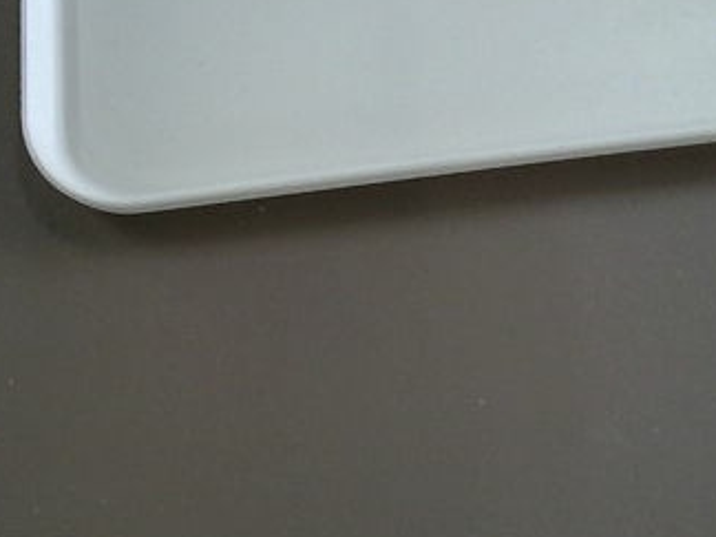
1. So how far away from us is pixel (562,383) in this picture?
A: 568mm B: 290mm
B
2. Please compute the straight-line distance between pixel (562,383) and pixel (414,370).
A: 20mm B: 41mm
B
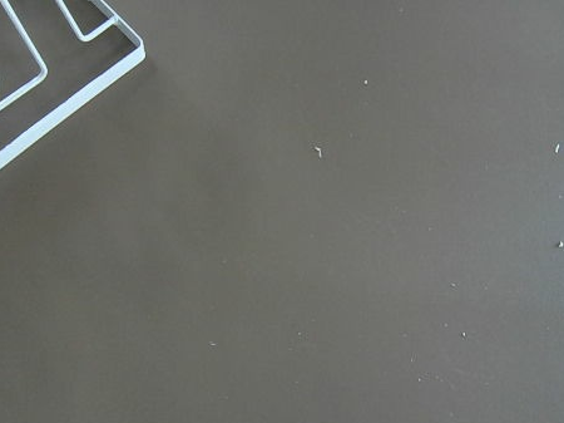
3. So how far away from us is pixel (141,419) in this picture?
A: 328mm B: 191mm
A
4. Please compute the straight-line distance between pixel (231,229) and pixel (112,260).
A: 39mm B: 21mm C: 132mm D: 72mm
D
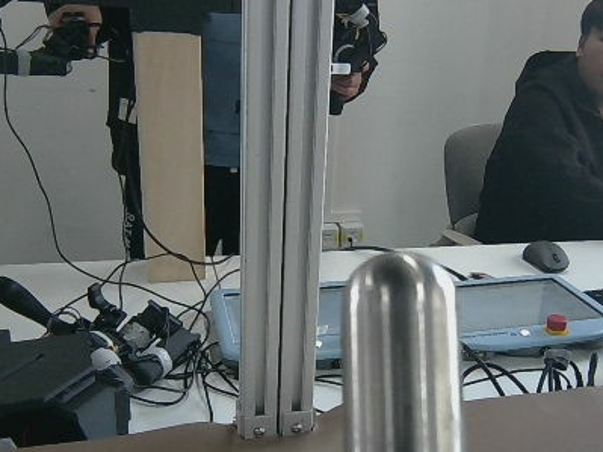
5. So how far away from us is pixel (34,427) in this picture?
A: 656mm B: 437mm
A
6. Please compute the straight-line distance between pixel (34,427) and pixel (109,366).
A: 212mm B: 121mm
B
